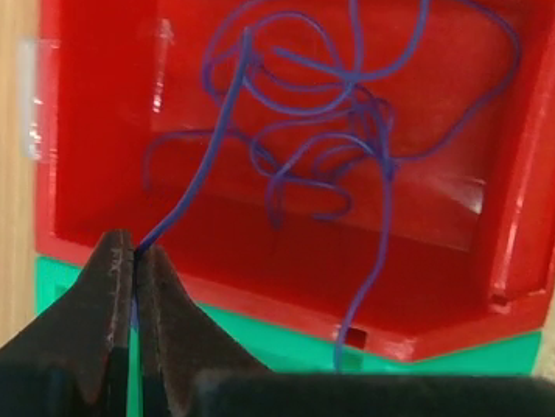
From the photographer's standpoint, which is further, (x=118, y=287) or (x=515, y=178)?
(x=515, y=178)

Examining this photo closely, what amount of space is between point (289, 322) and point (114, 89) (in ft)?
0.377

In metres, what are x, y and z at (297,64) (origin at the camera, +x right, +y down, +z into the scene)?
(0.007, -0.059, 0.277)

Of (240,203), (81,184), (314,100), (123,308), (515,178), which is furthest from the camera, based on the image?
(240,203)

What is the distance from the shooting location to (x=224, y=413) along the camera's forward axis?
34 millimetres

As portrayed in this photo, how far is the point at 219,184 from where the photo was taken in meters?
0.304

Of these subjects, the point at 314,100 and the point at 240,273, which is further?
the point at 314,100

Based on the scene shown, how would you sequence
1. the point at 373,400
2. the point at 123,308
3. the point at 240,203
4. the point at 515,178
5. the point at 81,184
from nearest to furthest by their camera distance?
the point at 373,400, the point at 123,308, the point at 515,178, the point at 81,184, the point at 240,203

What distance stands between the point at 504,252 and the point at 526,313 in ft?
0.078

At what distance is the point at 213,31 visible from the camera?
0.283 metres

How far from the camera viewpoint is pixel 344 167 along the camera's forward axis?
287 mm

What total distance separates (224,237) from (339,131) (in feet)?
0.211

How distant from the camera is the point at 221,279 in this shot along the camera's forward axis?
23.4 centimetres

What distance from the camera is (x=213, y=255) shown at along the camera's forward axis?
0.249 meters

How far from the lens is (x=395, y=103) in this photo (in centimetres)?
27.2

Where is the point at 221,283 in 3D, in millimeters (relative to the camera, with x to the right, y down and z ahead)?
(-20, 26, 232)

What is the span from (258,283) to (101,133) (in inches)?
3.49

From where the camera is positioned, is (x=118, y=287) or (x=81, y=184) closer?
(x=118, y=287)

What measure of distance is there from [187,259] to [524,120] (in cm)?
11.8

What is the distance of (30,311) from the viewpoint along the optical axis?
0.367m

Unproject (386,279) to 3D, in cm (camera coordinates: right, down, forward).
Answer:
(3.7, 2.5, 25.2)

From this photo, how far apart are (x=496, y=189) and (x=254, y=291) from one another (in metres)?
0.090

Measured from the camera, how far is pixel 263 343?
0.235 metres
